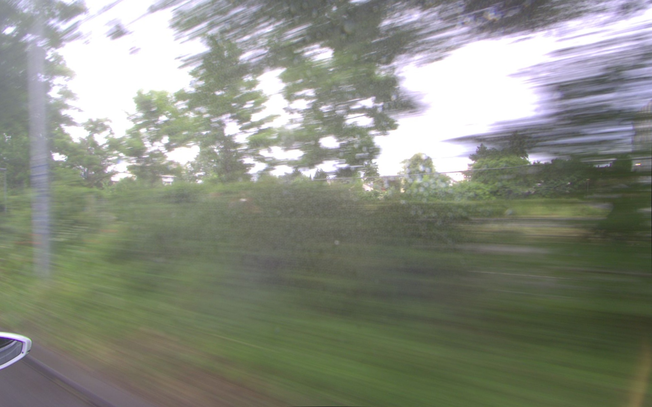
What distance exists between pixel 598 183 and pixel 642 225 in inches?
14.4

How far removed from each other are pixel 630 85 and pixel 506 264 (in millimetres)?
1686

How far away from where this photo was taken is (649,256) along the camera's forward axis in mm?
2253

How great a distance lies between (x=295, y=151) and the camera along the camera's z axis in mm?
15147

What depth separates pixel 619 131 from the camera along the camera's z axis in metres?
2.34

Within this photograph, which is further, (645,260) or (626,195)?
(626,195)

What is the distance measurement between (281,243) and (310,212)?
0.67 metres

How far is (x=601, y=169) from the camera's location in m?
2.49

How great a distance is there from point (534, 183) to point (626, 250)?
75 centimetres

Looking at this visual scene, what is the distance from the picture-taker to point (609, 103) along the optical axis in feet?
7.84

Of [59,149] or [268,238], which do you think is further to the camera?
[59,149]

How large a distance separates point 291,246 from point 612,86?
2768 mm

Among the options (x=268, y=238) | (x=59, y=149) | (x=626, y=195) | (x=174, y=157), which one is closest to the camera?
(x=626, y=195)

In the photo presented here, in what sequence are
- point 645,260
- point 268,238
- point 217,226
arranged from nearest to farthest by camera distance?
point 645,260
point 268,238
point 217,226

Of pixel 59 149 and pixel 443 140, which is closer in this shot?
pixel 443 140

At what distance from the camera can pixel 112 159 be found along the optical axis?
89.8ft

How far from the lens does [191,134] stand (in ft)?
58.6

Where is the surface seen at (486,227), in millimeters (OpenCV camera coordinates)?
(1488, 160, 3100)

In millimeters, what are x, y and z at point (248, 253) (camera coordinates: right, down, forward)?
(-815, 441, 3477)

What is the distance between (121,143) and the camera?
1992cm

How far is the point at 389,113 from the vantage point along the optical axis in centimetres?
271

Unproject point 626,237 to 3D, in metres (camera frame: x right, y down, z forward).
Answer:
(2.23, 0.20, 2.48)

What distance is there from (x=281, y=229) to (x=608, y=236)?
2.66 metres
